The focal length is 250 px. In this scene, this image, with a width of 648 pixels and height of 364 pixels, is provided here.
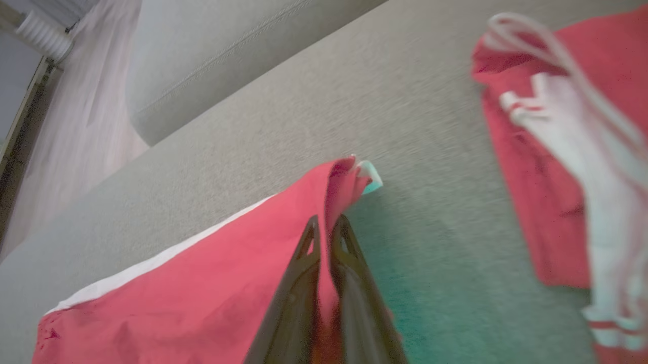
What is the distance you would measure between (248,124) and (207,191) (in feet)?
0.231

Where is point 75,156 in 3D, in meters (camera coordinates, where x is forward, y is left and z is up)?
(1.412, 1.466, 0.267)

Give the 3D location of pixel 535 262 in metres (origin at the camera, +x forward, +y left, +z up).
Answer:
(0.111, -0.096, -0.027)

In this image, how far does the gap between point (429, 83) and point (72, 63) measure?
337.4 cm

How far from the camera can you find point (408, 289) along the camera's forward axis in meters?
0.132

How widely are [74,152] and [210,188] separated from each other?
1.889 m

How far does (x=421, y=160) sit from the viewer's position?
0.495ft

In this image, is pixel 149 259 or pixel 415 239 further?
pixel 149 259

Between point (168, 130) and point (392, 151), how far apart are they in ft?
1.532

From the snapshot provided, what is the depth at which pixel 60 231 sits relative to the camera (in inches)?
13.36

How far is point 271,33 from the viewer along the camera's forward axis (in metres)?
0.349

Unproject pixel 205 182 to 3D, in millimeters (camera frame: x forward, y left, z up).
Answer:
(222, 106, 18)

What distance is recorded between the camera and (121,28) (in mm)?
1835

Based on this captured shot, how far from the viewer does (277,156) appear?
0.196m

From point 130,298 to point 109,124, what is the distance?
162.1 centimetres

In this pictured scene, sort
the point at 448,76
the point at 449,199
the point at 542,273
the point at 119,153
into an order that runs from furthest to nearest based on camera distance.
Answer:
the point at 119,153
the point at 448,76
the point at 449,199
the point at 542,273

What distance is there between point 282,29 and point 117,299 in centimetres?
37.2

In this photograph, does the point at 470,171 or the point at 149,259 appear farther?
the point at 149,259

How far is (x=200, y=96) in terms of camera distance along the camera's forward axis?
1.393 feet

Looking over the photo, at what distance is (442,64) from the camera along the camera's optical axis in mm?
167

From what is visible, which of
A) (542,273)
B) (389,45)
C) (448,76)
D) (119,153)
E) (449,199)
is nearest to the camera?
(542,273)

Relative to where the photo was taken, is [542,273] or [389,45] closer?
[542,273]

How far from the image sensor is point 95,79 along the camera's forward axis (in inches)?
67.14
